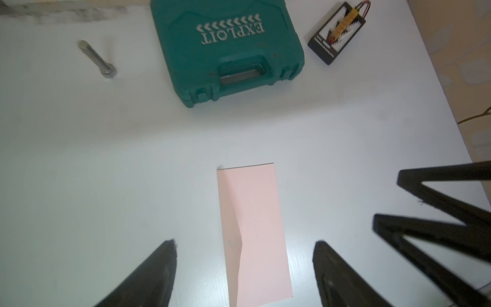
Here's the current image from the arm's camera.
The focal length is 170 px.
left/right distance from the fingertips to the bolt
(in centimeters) left: 23.5
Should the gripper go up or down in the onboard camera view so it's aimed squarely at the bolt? up
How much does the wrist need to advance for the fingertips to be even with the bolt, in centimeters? 24.5
